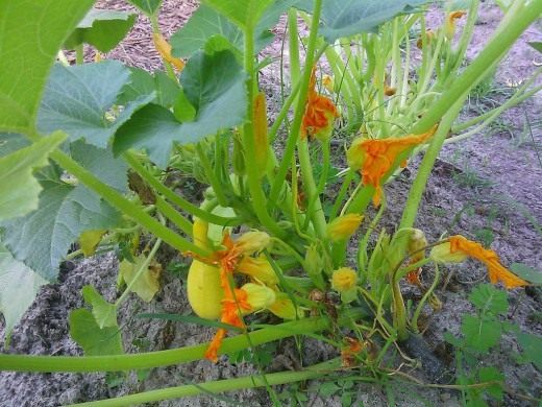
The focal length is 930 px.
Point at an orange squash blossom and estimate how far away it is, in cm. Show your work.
Pixel: (488, 260)
Edge pixels: (450, 237), (521, 286)
Apparent size = sqrt((521 - 450)^2 + (286 - 237)^2) = 86 px
True size: about 10.7 cm
Distance = focal length * true size / apparent size = 930 * 10.7 / 86 = 115.7 cm
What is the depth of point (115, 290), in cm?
158.5
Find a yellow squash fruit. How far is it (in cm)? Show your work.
Pixel: (204, 280)
Edge pixels: (198, 219), (207, 318)
Apparent size = sqrt((207 - 198)^2 + (318 - 219)^2) = 99 px
True size: about 13.6 cm
Distance = focal length * true size / apparent size = 930 * 13.6 / 99 = 127.8 cm
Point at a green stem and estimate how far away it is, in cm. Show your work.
Pixel: (251, 142)
Edge pixels: (245, 29), (266, 228)
Apparent size = sqrt((266 - 245)^2 + (228 - 29)^2) = 200 px
True size: about 24.4 cm
Distance = focal length * true size / apparent size = 930 * 24.4 / 200 = 113.5 cm
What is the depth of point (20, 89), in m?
0.966
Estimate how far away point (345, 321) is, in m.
1.286
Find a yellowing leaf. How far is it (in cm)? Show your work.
Pixel: (141, 278)
Edge pixels: (123, 260), (155, 292)
Apparent size = sqrt((155 - 123)^2 + (292 - 260)^2) = 45 px
True size: about 7.1 cm
Distance = focal length * true size / apparent size = 930 * 7.1 / 45 = 146.7 cm
